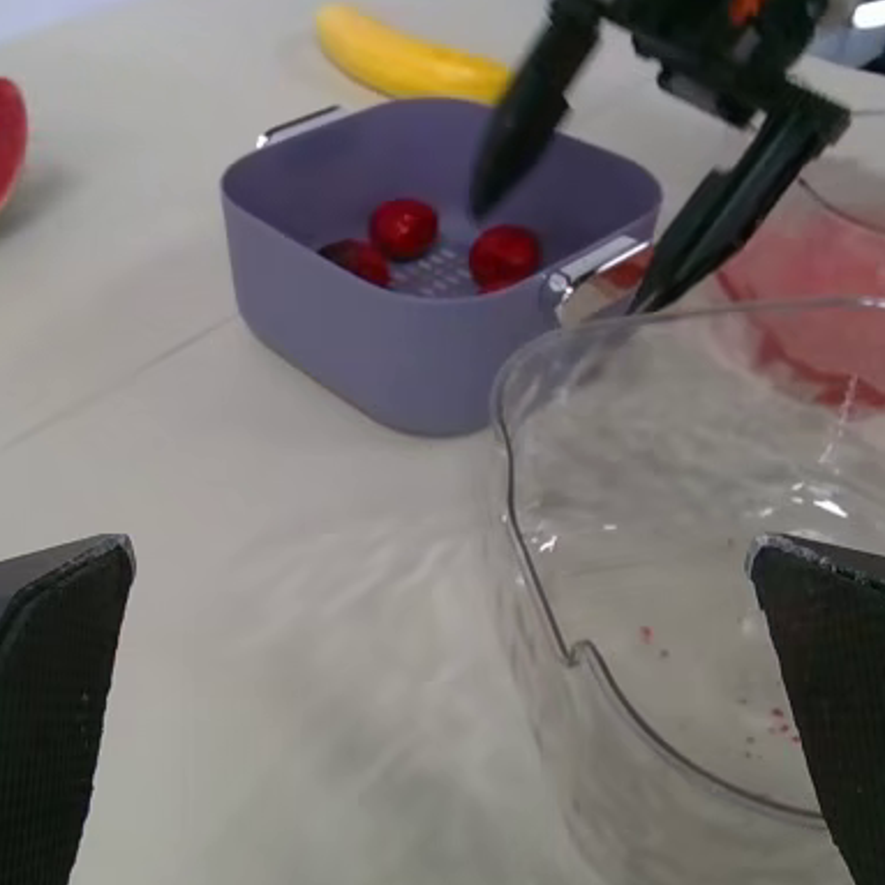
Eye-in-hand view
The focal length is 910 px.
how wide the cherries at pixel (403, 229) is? Around 1.3 inches across.
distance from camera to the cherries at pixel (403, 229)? 16.3 inches or so.
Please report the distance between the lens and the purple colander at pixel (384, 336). Approximately 12.3 inches.
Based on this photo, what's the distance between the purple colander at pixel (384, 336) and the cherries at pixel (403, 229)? 4.8 inches
